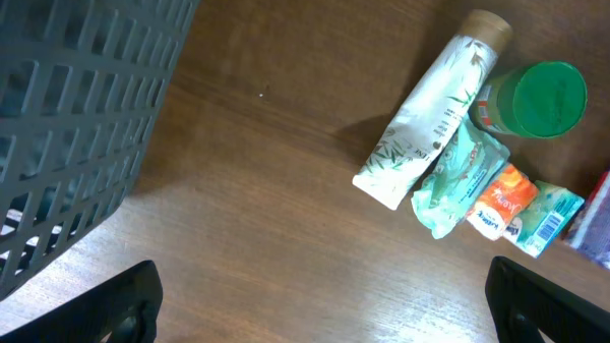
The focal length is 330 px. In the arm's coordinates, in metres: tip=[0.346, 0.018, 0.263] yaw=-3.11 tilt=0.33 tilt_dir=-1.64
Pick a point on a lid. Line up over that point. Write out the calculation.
Lid: at (550, 98)
Where the gripper would land: (316, 160)
Error right in the picture: about 0.199 m
Error up in the picture: about 0.065 m
Picture right, in the arm's axes = (cos(yaw), sin(yaw)) = (cos(-3.11), sin(-3.11)) = (-1.000, -0.032)
Picture up, in the arm's axes = (-sin(yaw), cos(yaw)) = (0.032, -1.000)
Move = error right * picture right + error up * picture up = 0.199 * (-1.000, -0.032) + 0.065 * (0.032, -1.000) = (-0.197, -0.071) m
New position = tip + move = (0.346, 0.018) + (-0.197, -0.071) = (0.149, -0.053) m
Length of the move = sqrt((-0.197)^2 + (-0.071)^2) = 0.209 m
Lined up to begin with (within 0.02 m)? 0.209 >= 0.02, so no
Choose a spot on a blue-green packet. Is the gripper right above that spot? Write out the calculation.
Blue-green packet: at (473, 159)
Where the gripper would land: (316, 160)
Error right in the picture: about 0.156 m
Error up in the picture: about 0.007 m
Picture right, in the arm's axes = (cos(yaw), sin(yaw)) = (cos(-3.11), sin(-3.11)) = (-1.000, -0.032)
Picture up, in the arm's axes = (-sin(yaw), cos(yaw)) = (0.032, -1.000)
Move = error right * picture right + error up * picture up = 0.156 * (-1.000, -0.032) + 0.007 * (0.032, -1.000) = (-0.156, -0.012) m
New position = tip + move = (0.346, 0.018) + (-0.156, -0.012) = (0.190, 0.006) m
Length of the move = sqrt((-0.156)^2 + (-0.012)^2) = 0.156 m
Lined up (within 0.02 m)? 0.156 >= 0.02, so no
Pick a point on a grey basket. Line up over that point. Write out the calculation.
Grey basket: at (94, 29)
Where the gripper would land: (316, 160)
Error right in the picture: about -0.119 m
Error up in the picture: about 0.092 m
Picture right, in the arm's axes = (cos(yaw), sin(yaw)) = (cos(-3.11), sin(-3.11)) = (-1.000, -0.032)
Picture up, in the arm's axes = (-sin(yaw), cos(yaw)) = (0.032, -1.000)
Move = error right * picture right + error up * picture up = -0.119 * (-1.000, -0.032) + 0.092 * (0.032, -1.000) = (0.122, -0.088) m
New position = tip + move = (0.346, 0.018) + (0.122, -0.088) = (0.468, -0.070) m
Length of the move = sqrt(0.122^2 + (-0.088)^2) = 0.150 m
Lined up to begin with (within 0.02 m)? 0.150 >= 0.02, so no
